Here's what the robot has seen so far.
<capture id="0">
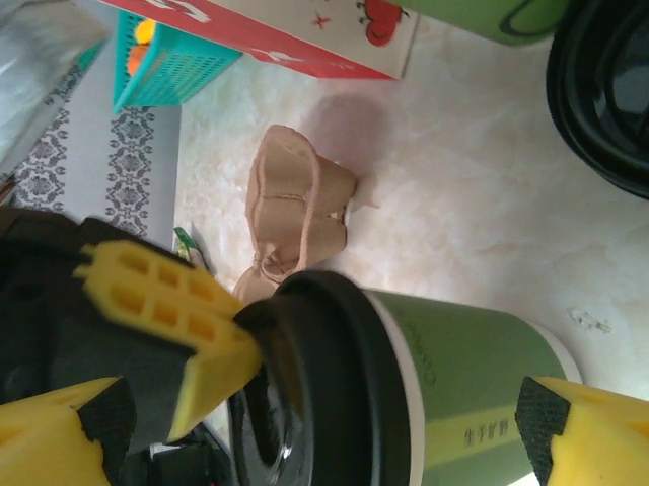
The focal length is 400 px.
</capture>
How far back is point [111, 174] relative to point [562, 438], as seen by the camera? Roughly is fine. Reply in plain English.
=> 62 cm.
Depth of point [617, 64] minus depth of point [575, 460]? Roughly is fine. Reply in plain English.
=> By about 6 cm.
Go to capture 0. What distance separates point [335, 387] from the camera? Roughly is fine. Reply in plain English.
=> 10 cm or so.
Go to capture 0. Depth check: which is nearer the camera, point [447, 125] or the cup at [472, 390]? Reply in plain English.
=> It's the cup at [472, 390].
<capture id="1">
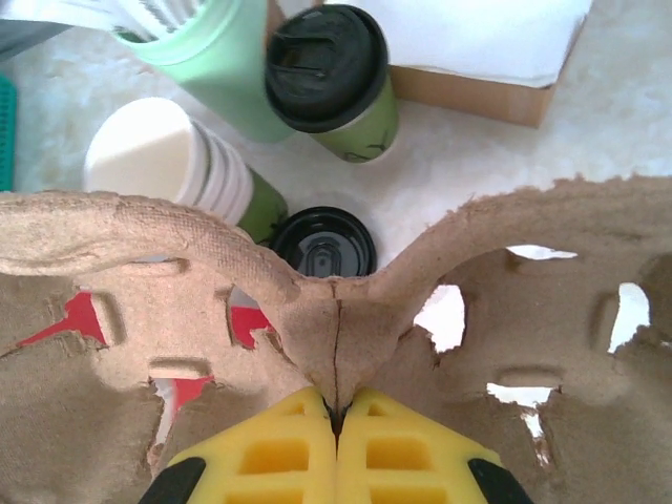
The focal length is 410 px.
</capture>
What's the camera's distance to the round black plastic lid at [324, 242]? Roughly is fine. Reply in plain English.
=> Estimated at 34 cm.
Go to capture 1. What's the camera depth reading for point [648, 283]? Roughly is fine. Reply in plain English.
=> Close to 9 cm.
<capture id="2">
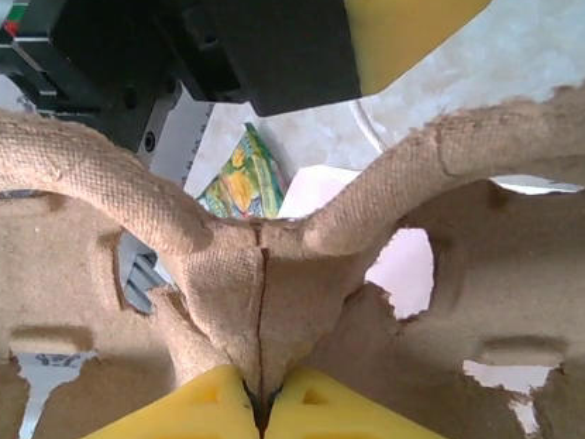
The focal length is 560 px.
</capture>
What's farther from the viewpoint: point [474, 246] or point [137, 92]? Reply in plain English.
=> My answer is point [137, 92].
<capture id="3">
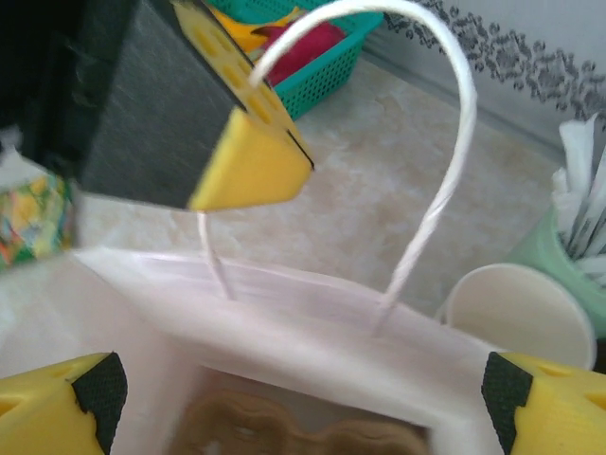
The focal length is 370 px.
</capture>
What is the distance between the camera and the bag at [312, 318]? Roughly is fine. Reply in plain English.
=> 19 cm from the camera.
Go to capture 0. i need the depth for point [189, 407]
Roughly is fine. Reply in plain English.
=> The camera is 12 cm from point [189, 407].
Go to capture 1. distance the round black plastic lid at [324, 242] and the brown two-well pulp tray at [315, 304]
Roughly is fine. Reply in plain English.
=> Around 26 cm.
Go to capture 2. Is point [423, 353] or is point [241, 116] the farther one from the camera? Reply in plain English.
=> Point [241, 116] lies farther out.
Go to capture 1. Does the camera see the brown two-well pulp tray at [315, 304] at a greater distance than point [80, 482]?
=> no
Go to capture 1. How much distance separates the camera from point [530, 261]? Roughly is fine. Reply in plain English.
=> Around 9 cm.
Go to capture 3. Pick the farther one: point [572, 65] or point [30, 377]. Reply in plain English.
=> Point [572, 65], by depth.
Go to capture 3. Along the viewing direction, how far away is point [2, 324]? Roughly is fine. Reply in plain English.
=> Somewhere near 42 cm.
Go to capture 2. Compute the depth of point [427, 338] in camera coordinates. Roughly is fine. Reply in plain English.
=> 11 cm or so.
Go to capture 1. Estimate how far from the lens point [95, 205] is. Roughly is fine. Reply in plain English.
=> Roughly 7 cm from the viewpoint.
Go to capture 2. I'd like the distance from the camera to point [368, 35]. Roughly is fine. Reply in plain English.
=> Maybe 12 cm.
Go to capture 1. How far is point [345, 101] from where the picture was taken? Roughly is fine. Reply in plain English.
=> 26 cm.
